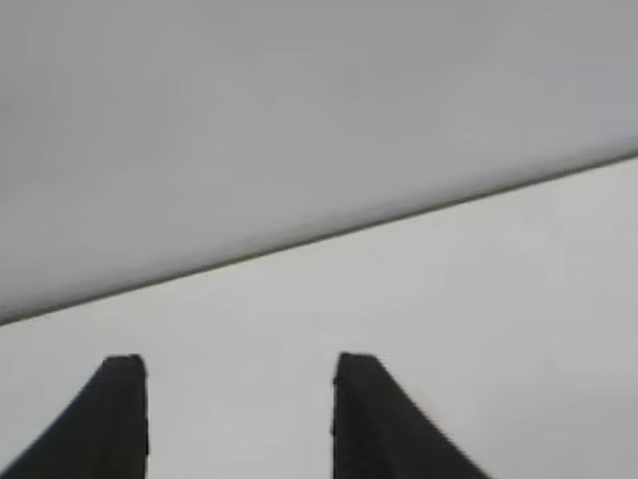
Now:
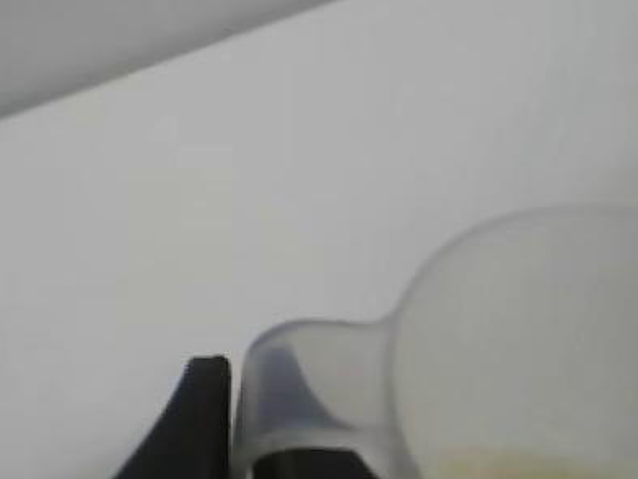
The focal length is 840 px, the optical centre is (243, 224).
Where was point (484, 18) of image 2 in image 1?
[444, 279]
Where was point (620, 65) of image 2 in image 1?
[558, 407]
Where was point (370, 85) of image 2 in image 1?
[315, 354]
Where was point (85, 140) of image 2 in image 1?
[3, 355]
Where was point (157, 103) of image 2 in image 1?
[88, 314]
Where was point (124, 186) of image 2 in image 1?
hidden
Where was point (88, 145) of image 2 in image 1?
[6, 365]
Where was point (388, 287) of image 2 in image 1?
out of view
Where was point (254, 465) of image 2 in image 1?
on the gripper
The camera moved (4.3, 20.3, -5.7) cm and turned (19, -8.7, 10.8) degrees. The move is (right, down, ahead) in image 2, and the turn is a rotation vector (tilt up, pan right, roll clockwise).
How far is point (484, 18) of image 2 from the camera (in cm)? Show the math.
Same point in image 1: (444, 279)
Lens distortion: small
With the camera's turn undone = (444, 279) rotated by (-19, 8.7, -10.8) degrees = (643, 527)
Shift in y = 527 - 18 = 509 px
Pixels from centre = 527 - 224 = 303 px
Depth = (focal length * move down - pixels from centre * move ahead) / shift = (840 * 20.3 - 303 * (-5.7)) / 509 = (17052 - (-1727.1)) / 509 = 18779.1 / 509 = 36.9 cm
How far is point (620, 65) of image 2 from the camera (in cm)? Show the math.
Same point in image 1: (558, 407)
Lens distortion: small
With the camera's turn undone = (558, 407) rotated by (-19, 8.7, -10.8) degrees = (836, 668)
Shift in y = 668 - 65 = 603 px
Pixels from centre = 668 - 224 = 444 px
Depth = (focal length * move down - pixels from centre * move ahead) / shift = (840 * 20.3 - 444 * (-5.7)) / 603 = (17052 - (-2530.8)) / 603 = 19582.8 / 603 = 32.5 cm
